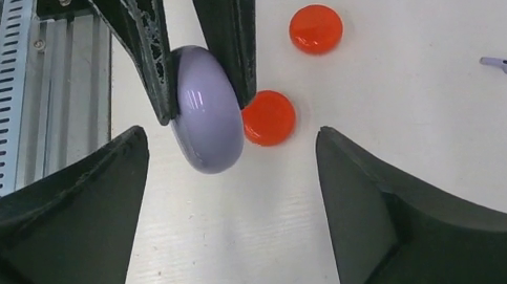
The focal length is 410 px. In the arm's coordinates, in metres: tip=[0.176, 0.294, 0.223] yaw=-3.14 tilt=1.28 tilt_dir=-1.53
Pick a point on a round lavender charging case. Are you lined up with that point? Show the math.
Round lavender charging case: pixel (208, 128)
Going straight down, the gripper lands at: (232, 135)
Gap right in the image ≈ -0.006 m
Gap up in the image ≈ -0.002 m
Image right, in the arm's axes = (cos(yaw), sin(yaw)) = (cos(-3.14), sin(-3.14)) = (-1.000, -0.002)
Image up, in the arm's axes = (-sin(yaw), cos(yaw)) = (0.002, -1.000)
Move = gap right × image right + gap up × image up = -0.006 × (-1.000, -0.002) + (-0.002) × (0.002, -1.000) = (0.006, 0.002) m
New position = tip + move = (0.176, 0.294) + (0.006, 0.002) = (0.182, 0.296) m
Length of the move = √(0.006² + 0.002²) = 0.006 m
Lined up (within 0.02 m)? 0.006 < 0.02, so yes
